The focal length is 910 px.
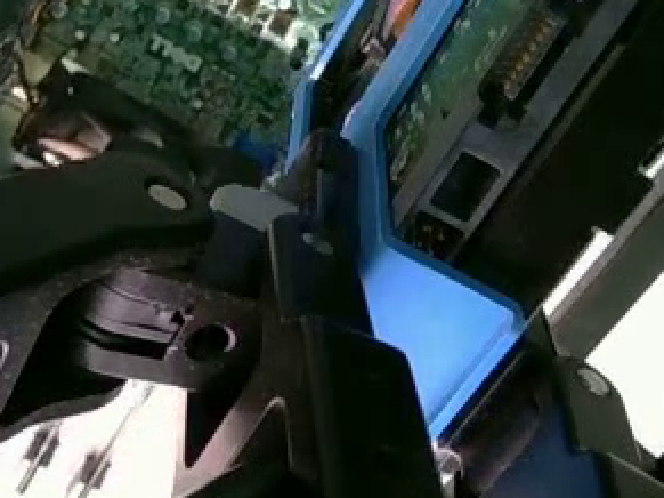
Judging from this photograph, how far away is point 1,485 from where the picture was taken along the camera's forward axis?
2.001 ft

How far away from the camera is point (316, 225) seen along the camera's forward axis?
123 mm

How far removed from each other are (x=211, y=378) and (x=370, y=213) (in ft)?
0.133

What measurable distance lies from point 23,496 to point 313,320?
1.878 ft

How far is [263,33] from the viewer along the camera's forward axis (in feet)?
1.436

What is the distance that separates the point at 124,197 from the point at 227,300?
0.017 metres

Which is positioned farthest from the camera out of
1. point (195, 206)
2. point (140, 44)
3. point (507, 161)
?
point (140, 44)

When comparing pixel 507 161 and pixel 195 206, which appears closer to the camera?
pixel 195 206

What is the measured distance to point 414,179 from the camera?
145 mm

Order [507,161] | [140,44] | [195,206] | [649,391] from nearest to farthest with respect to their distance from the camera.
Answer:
[195,206]
[507,161]
[140,44]
[649,391]

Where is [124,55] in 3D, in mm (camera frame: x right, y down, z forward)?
(-101, -93, 444)

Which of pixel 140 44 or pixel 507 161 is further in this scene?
pixel 140 44

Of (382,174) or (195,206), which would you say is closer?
(195,206)

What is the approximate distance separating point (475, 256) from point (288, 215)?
3.5 cm

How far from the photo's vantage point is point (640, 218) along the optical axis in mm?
311

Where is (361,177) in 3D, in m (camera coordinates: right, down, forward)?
(0.005, -0.012, 0.151)

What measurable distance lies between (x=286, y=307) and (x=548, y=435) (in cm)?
4.2

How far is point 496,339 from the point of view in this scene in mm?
132

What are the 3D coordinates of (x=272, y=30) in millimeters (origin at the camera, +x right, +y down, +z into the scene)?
(-28, -103, 435)

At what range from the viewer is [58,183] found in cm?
10.2

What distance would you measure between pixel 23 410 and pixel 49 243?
0.019 metres

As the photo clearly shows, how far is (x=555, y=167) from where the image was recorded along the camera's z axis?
5.34 inches

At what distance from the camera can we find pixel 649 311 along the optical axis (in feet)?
1.734
